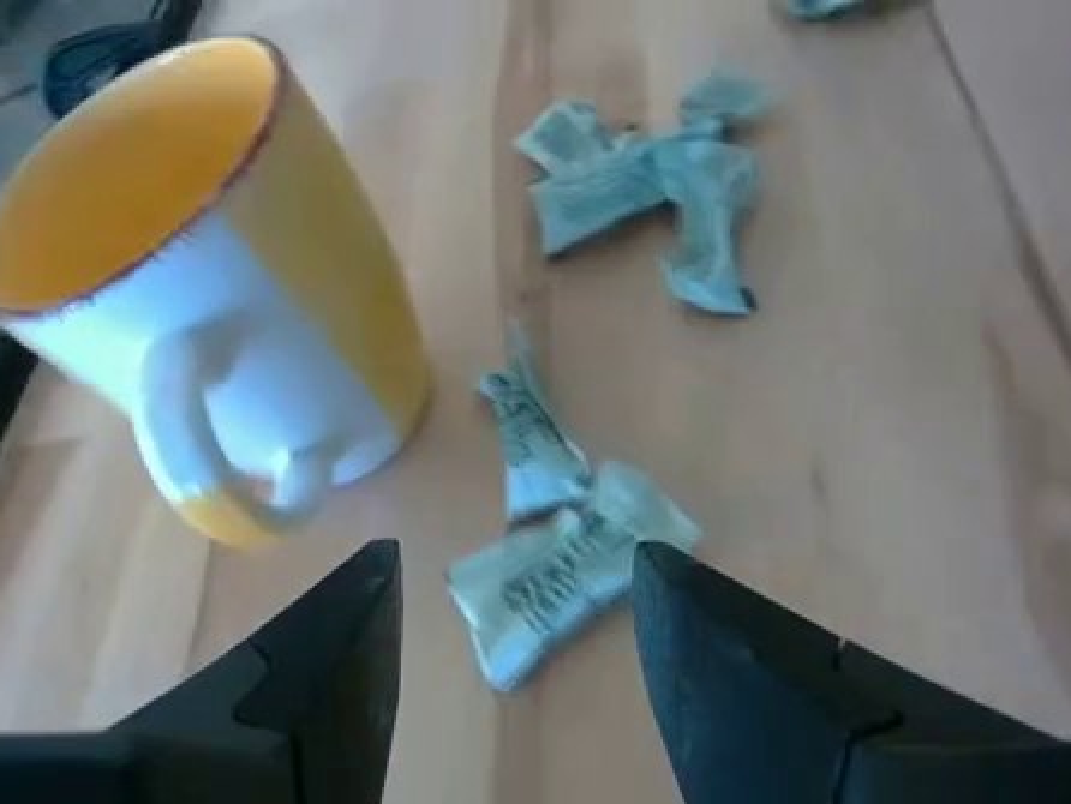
Q: With the gripper at the image centre, which of its sides is more likely to bump the white handle @ [188, 464], right or left?
A: left
Q: To fix the centring error on the white handle @ [188, 464], should the camera be rotated left or right?
A: left
